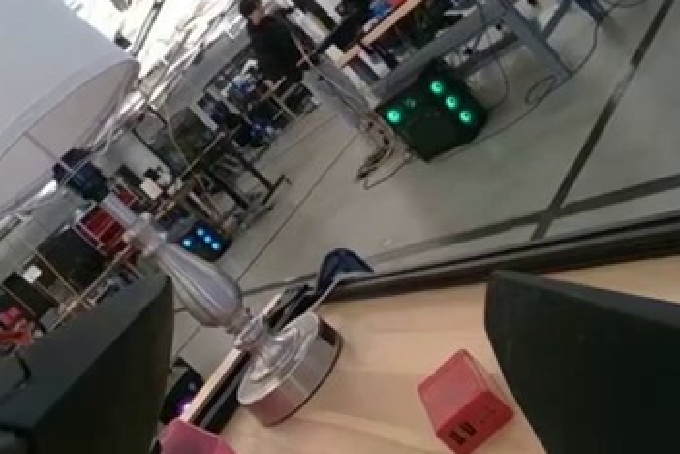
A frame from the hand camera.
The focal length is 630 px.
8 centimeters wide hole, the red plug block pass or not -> Yes.
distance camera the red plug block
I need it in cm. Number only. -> 39.3
